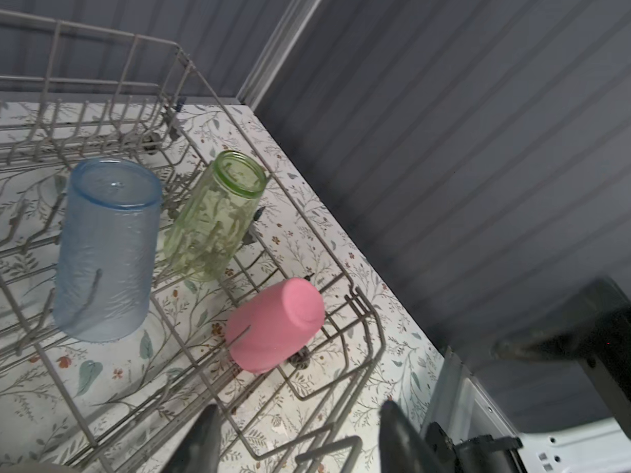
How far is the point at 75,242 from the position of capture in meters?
0.256

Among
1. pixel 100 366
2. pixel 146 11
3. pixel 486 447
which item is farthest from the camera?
pixel 146 11

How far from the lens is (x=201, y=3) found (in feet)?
1.849

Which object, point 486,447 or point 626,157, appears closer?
point 486,447

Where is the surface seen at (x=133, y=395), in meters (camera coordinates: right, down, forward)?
(-0.186, 0.151, 0.348)

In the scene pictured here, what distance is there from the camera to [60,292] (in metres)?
0.285

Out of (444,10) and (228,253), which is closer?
(228,253)

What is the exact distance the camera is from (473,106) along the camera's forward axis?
2.084 feet

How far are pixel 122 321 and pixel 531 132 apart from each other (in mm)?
663

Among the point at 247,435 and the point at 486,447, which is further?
the point at 486,447

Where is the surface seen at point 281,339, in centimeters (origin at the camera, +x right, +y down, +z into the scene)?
(-3.6, 9.8, 35.6)

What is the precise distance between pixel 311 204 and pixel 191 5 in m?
0.411

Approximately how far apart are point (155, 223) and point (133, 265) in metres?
0.038

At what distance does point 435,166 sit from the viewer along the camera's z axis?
696mm

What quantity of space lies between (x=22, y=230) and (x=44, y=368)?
14.7 centimetres

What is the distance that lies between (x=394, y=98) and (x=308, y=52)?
0.225 m

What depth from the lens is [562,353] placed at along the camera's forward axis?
0.239m

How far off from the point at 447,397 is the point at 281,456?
1.288ft

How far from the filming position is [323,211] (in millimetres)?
777

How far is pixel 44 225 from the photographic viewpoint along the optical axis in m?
0.375

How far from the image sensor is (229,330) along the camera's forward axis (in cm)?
39.3

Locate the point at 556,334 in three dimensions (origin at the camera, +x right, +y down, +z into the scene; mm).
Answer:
(149, 57, 224)

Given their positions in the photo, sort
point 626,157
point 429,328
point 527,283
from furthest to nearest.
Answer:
point 429,328
point 527,283
point 626,157
